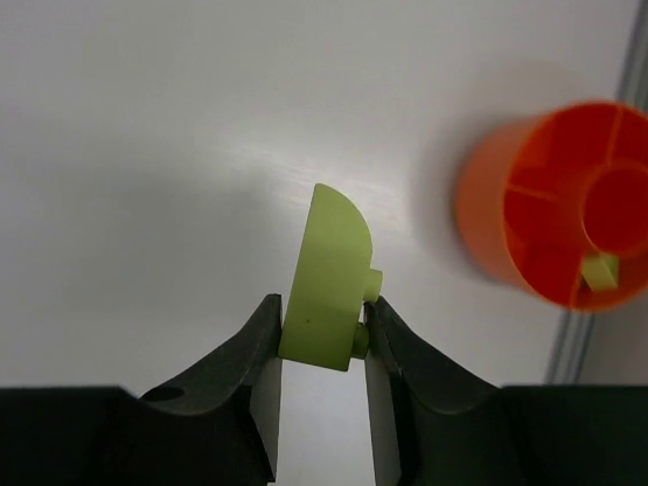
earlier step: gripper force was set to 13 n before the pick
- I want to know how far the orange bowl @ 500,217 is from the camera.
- Its depth is about 12.0 inches.
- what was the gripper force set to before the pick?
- 13 n
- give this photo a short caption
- gripper holding a green toy piece near an orange container
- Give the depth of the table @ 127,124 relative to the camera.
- Its depth is about 13.8 inches.
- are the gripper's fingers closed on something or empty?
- they're closed on a small plastic piece.
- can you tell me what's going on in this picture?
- a black two-fingered gripper is holding a small green plastic piece with a curved edge over a pale surface, with a round orange container off to the right.
